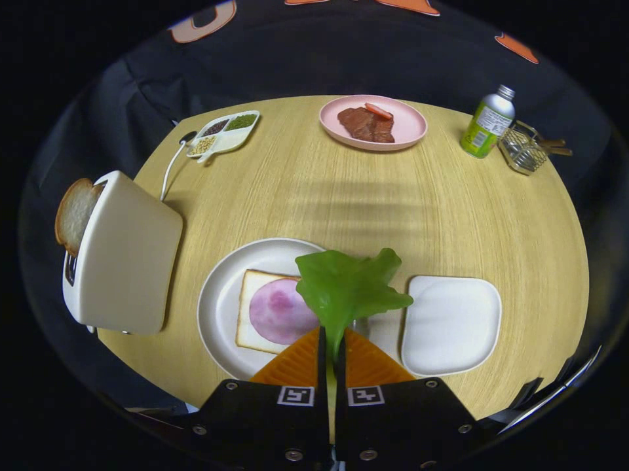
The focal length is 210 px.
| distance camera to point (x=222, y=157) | 390 mm |
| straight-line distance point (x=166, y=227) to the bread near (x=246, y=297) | 176 mm |
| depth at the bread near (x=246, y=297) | 238 mm |
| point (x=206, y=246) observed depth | 302 mm |
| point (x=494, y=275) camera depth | 221 mm |
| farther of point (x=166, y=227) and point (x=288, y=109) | point (x=288, y=109) |
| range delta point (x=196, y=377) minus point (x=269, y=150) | -169 mm |
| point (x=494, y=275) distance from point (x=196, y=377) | 469 mm |
